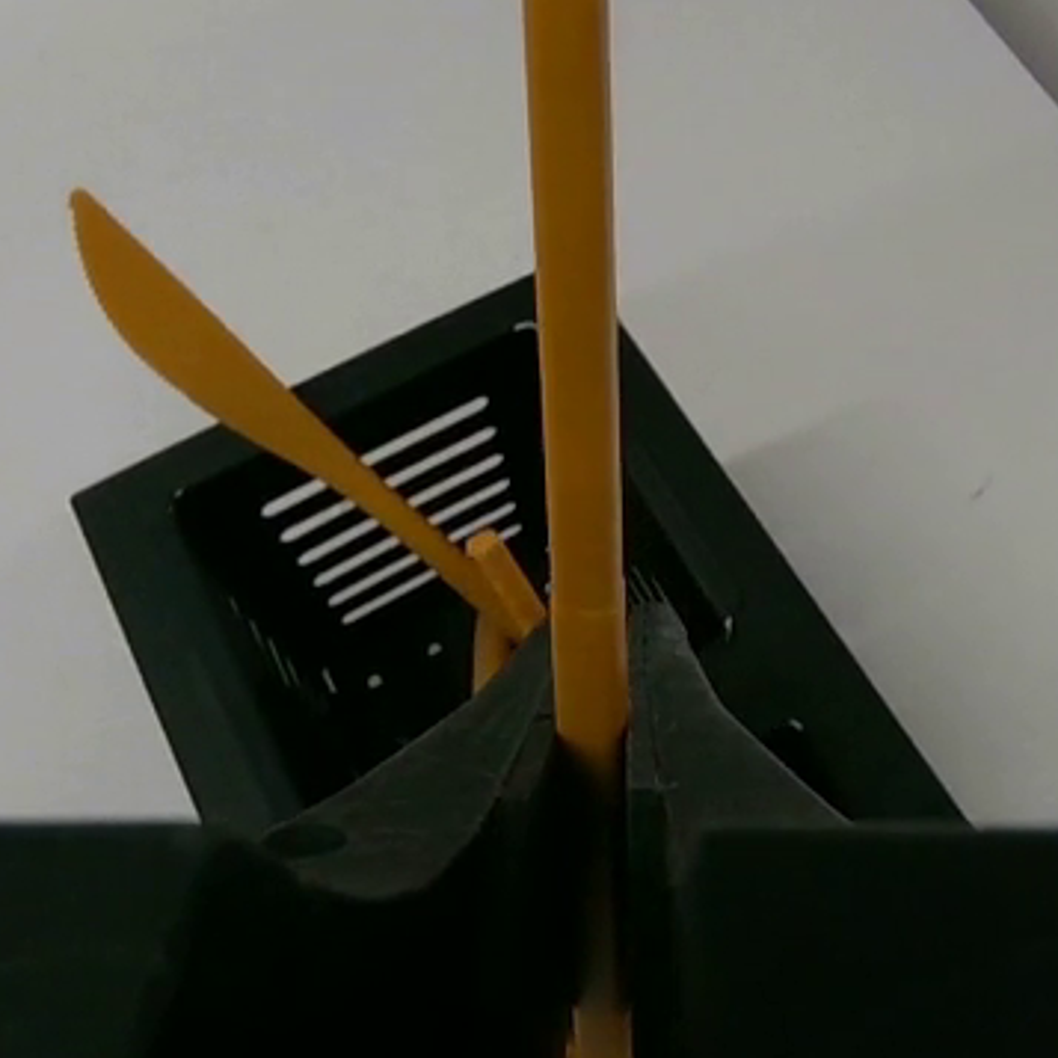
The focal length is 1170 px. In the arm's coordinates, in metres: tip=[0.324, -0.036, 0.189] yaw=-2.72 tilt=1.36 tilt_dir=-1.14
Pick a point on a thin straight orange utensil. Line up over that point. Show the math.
Thin straight orange utensil: pixel (585, 650)
Where the gripper would land: (608, 629)
Error right in the picture ≈ 0.001 m
Error up in the picture ≈ -0.019 m
Picture right, in the arm's axes = (cos(yaw), sin(yaw)) = (cos(-2.72), sin(-2.72)) = (-0.912, -0.409)
Picture up, in the arm's axes = (-sin(yaw), cos(yaw)) = (0.409, -0.912)
Move = error right × picture right + error up × picture up = 0.001 × (-0.912, -0.409) + (-0.019) × (0.409, -0.912) = (-0.009, 0.017) m
New position = tip + move = (0.324, -0.036) + (-0.009, 0.017) = (0.315, -0.019) m
Length of the move = √((-0.009)² + 0.017²) = 0.019 m
Lined up already (within 0.02 m)? 0.019 < 0.02, so yes
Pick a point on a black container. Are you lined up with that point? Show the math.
Black container: pixel (256, 549)
Where the gripper would land: (608, 629)
Error right in the picture ≈ -0.076 m
Error up in the picture ≈ 0.043 m
Picture right, in the arm's axes = (cos(yaw), sin(yaw)) = (cos(-2.72), sin(-2.72)) = (-0.912, -0.409)
Picture up, in the arm's axes = (-sin(yaw), cos(yaw)) = (0.409, -0.912)
Move = error right × picture right + error up × picture up = -0.076 × (-0.912, -0.409) + 0.043 × (0.409, -0.912) = (0.087, -0.008) m
New position = tip + move = (0.324, -0.036) + (0.087, -0.008) = (0.411, -0.044) m
Length of the move = √(0.087² + (-0.008)²) = 0.087 m
Lined up (within 0.02 m)? 0.087 ≥ 0.02, so no
